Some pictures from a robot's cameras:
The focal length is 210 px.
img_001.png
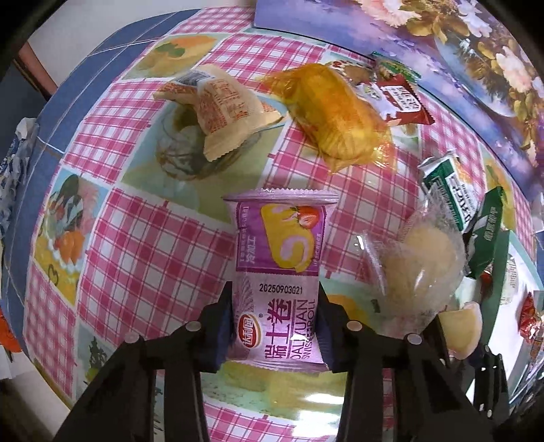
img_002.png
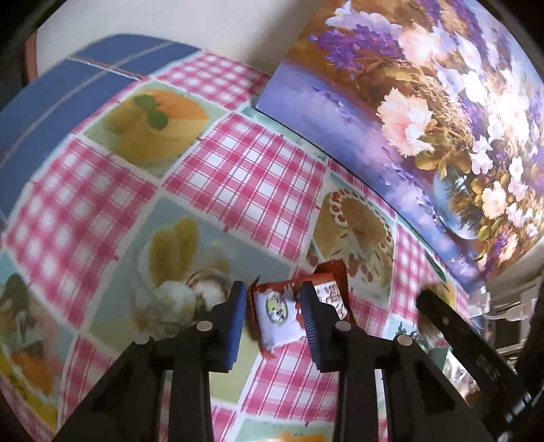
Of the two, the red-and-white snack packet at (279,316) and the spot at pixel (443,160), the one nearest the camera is the red-and-white snack packet at (279,316).
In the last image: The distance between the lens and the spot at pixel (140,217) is 130 mm.
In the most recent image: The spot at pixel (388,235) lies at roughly 230 mm from the camera.
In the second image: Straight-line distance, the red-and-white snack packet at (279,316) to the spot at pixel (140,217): 120 mm.
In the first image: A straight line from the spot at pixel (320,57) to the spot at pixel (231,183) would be 188 mm long.
